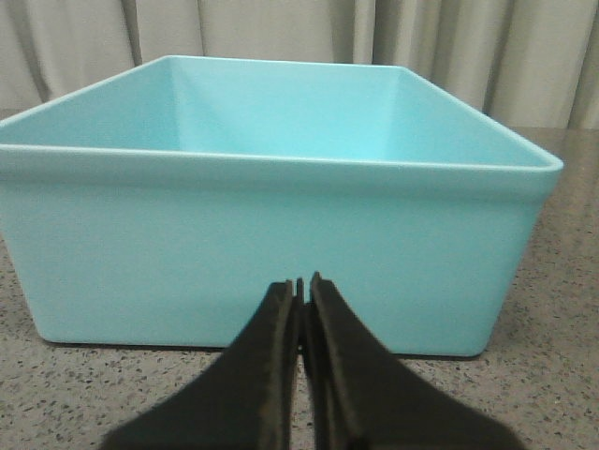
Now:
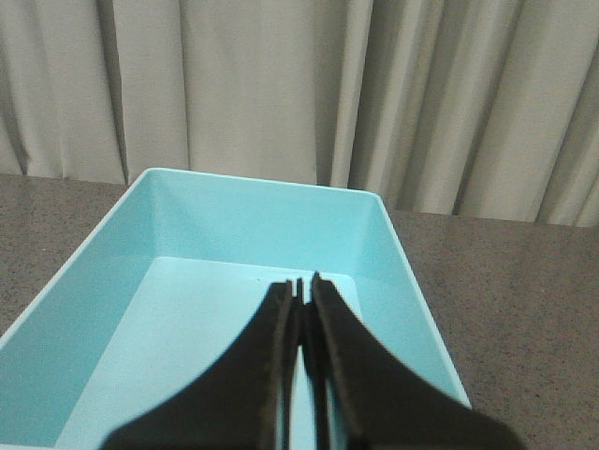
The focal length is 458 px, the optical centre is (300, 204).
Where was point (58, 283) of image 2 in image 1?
[80, 98]
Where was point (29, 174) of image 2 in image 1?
hidden
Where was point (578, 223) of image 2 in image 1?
out of view
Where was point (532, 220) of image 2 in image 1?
[563, 127]
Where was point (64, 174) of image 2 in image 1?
hidden
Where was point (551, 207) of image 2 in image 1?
[583, 113]
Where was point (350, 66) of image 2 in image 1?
out of view
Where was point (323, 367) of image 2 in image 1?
on the gripper
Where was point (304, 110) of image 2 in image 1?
[319, 18]
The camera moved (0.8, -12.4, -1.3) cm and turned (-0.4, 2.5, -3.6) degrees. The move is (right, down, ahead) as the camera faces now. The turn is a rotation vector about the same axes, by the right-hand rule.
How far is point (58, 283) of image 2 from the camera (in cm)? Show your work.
Match in image 1: (80, 98)
Lens distortion: small
Without the rotation = (80, 98) rotated by (0.4, -2.5, 3.6) degrees = (62, 78)
Parallax in y = 78 - 283 = -205 px
Pixels from centre = 78 - 204 = -126 px
Depth = (focal length * move down - pixels from centre * move ahead) / parallax = (458 * (-12.4) - (-126) * (-1.3)) / (-205) = (-5679.2 - 163.8) / (-205) = -5843 / (-205) = 28.5 cm
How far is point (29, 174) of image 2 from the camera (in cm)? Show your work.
Match in image 1: hidden, so can't triangulate
Estimated depth ~ 66.8 cm
